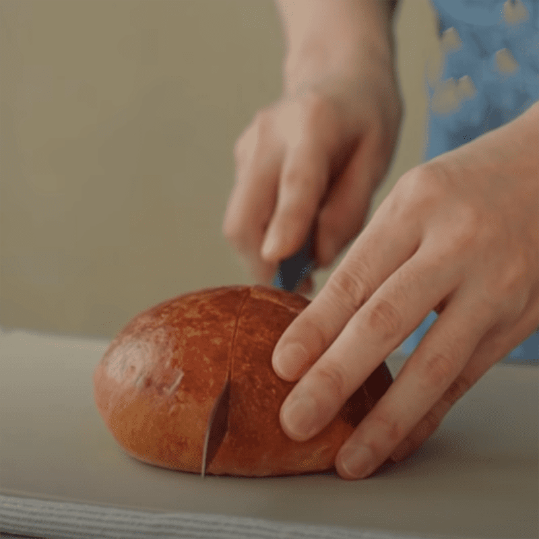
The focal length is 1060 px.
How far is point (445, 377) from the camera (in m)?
0.47
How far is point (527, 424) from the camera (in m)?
0.54
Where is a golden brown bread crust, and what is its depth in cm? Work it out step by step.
Location: (195, 373)
Edges: (100, 363), (364, 414)
Span in pixels = √((364 - 100)² + (414 - 363)²) = 269 px
Actual span ≈ 11.5 cm
Depth = focal length · actual span / span in pixels = 1060 · 11.5 / 269 = 45.3 cm
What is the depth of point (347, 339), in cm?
45.6
